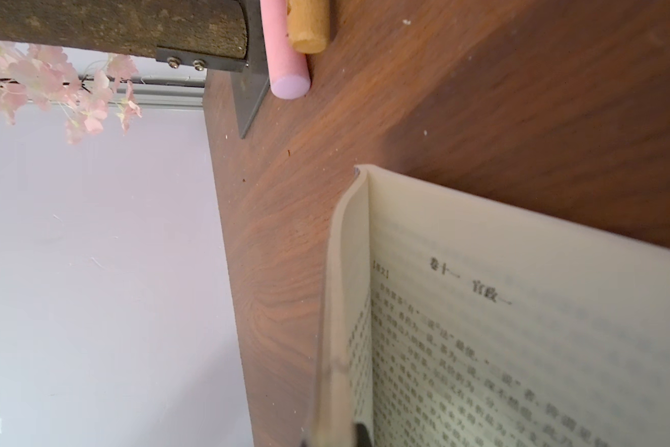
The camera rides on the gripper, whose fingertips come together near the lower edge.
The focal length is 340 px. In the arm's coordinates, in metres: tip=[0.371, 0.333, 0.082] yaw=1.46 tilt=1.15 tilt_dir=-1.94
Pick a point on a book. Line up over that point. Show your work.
Book: pixel (557, 369)
Spot straight below the gripper: (471, 377)
Gap right in the picture ≈ 0.025 m
Gap up in the picture ≈ 0.017 m
Picture right, in the arm's axes = (cos(yaw), sin(yaw)) = (cos(1.46), sin(1.46)) = (0.111, 0.994)
Picture up, in the arm's axes = (-sin(yaw), cos(yaw)) = (-0.994, 0.111)
Move = gap right · picture right + gap up · picture up = 0.025 · (0.111, 0.994) + 0.017 · (-0.994, 0.111) = (-0.014, 0.027) m
Target = tip + move = (0.371, 0.333) + (-0.014, 0.027) = (0.357, 0.360) m
Distance to move = √((-0.014)² + 0.027²) = 0.030 m
Lined up before moving (within 0.02 m)? 0.030 ≥ 0.02, so no
